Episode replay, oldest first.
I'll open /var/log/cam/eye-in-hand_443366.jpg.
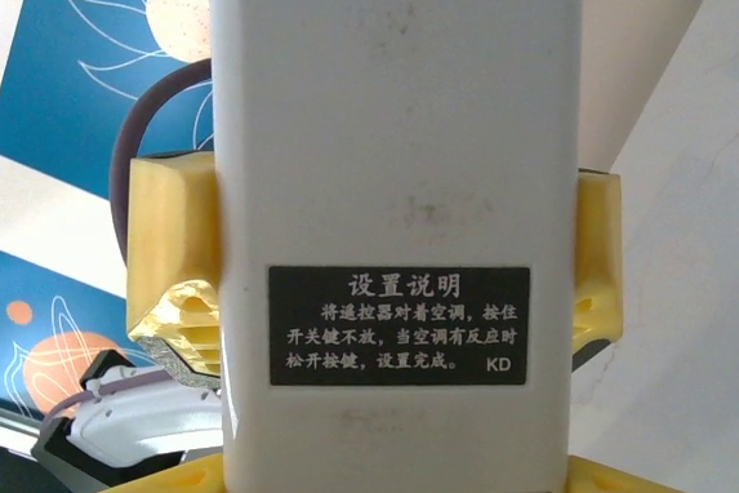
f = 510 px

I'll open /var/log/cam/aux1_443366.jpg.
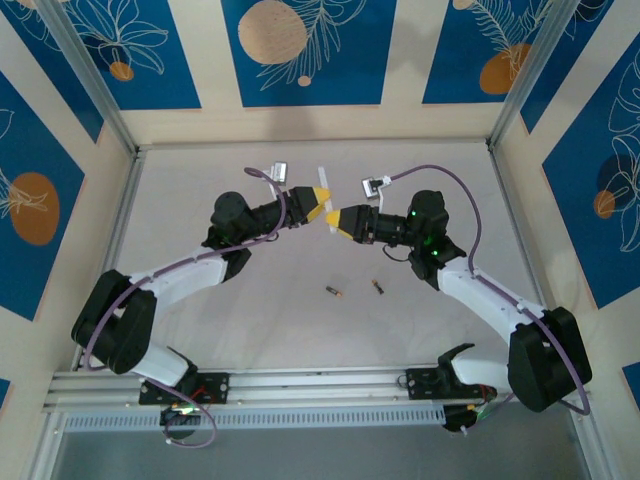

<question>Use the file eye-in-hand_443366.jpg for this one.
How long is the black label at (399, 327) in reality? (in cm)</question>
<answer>About 4 cm</answer>
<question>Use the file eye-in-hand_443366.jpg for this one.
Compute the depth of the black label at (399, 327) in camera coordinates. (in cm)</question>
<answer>About 7 cm</answer>
